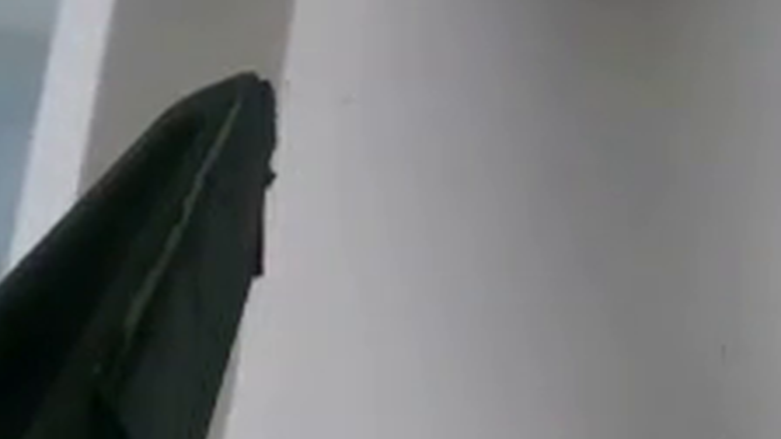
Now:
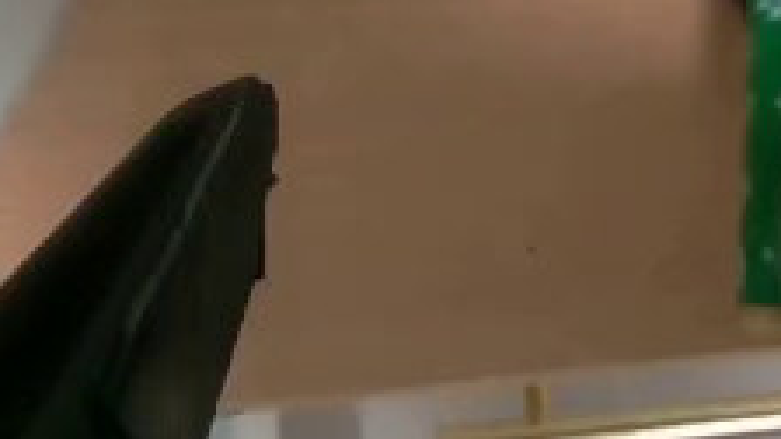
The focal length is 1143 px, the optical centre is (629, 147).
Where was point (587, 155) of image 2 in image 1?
out of view
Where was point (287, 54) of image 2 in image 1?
out of view
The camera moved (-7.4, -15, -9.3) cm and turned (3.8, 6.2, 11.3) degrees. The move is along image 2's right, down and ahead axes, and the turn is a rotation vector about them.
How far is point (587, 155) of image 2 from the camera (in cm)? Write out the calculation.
Match in image 1: out of view, so can't triangulate
Depth ≈ 20.2 cm
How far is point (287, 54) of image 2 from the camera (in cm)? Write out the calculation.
Match in image 1: out of view, so can't triangulate
Depth ≈ 20.8 cm
